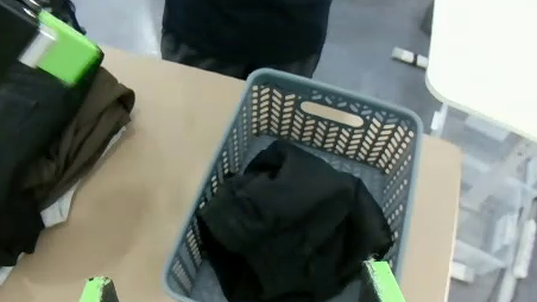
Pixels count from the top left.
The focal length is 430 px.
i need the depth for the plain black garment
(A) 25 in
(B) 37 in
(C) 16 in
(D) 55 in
C

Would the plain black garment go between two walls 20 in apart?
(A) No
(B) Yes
B

